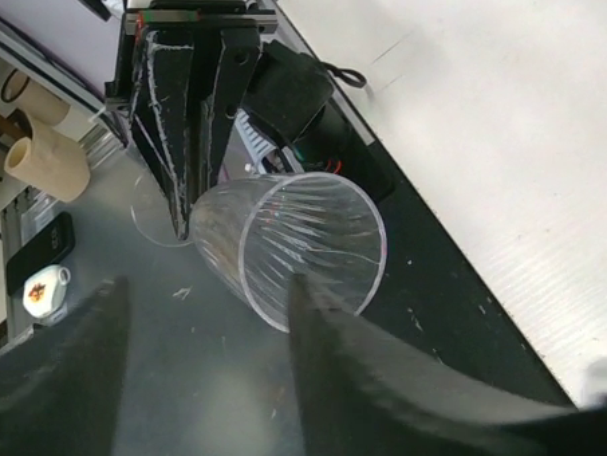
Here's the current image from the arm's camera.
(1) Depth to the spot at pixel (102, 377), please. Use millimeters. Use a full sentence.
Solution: The spot at pixel (102, 377) has a depth from the camera of 107 millimeters.
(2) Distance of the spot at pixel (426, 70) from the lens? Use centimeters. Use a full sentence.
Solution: In this image, the depth of the spot at pixel (426, 70) is roughly 63 centimeters.
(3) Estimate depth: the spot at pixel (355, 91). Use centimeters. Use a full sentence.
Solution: Seen from the camera, the spot at pixel (355, 91) lies at a depth of 66 centimeters.
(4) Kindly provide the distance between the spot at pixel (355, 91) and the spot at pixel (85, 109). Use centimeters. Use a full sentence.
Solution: A straight line from the spot at pixel (355, 91) to the spot at pixel (85, 109) would be 41 centimeters long.
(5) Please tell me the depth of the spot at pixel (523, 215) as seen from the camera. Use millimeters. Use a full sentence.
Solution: The spot at pixel (523, 215) has a depth from the camera of 517 millimeters.
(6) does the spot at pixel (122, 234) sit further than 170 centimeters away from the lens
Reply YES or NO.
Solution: NO
